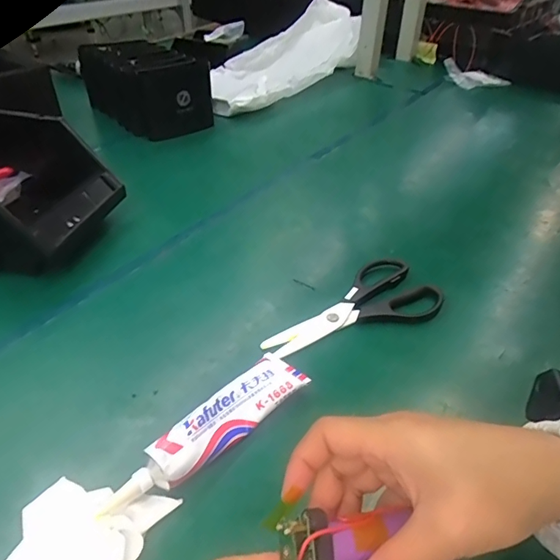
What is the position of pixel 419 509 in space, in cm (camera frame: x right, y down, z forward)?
(6.3, 10.4, 20.7)

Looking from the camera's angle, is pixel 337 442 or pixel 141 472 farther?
pixel 141 472

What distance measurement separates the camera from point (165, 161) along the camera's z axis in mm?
685

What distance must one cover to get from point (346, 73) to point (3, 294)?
86.0 cm

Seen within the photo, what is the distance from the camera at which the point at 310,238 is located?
558 millimetres

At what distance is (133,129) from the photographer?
76.5 cm

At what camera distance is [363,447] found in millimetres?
226

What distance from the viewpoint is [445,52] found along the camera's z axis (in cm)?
111.3

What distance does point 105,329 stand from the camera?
428 mm

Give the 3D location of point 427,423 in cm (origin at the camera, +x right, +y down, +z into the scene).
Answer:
(7.3, 7.1, 22.5)

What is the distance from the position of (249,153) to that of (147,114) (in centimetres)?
17.3

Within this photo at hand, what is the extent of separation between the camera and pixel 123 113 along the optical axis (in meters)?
0.770

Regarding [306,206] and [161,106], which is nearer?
[306,206]

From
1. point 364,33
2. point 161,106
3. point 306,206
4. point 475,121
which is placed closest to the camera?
point 306,206

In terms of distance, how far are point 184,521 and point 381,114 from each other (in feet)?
3.142

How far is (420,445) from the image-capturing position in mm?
214

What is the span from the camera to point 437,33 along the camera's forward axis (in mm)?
1072

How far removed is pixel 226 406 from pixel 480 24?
1.088 meters

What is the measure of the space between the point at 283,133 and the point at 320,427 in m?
0.643

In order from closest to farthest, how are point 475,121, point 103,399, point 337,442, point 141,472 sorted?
point 337,442 < point 141,472 < point 103,399 < point 475,121

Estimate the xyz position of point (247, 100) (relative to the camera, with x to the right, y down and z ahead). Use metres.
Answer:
(-0.057, -0.318, 0.800)

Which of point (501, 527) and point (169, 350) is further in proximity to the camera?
point (169, 350)

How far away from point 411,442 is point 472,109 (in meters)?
0.827
